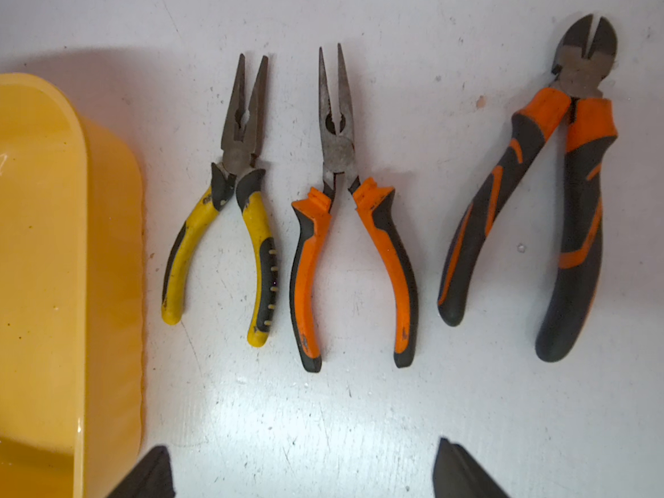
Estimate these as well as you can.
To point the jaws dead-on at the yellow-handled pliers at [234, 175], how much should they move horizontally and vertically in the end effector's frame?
Left by 0.050 meters and up by 0.020 meters
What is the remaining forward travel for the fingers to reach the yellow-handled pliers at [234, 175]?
0.164 meters
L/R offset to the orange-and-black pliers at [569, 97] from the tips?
Right by 0.126 meters
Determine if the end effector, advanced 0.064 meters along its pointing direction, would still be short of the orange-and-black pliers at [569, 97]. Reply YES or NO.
YES
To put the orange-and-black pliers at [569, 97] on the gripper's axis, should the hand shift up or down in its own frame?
Up
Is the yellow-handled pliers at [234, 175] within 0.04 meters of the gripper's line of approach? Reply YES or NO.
NO
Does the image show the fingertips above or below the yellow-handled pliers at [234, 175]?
Below
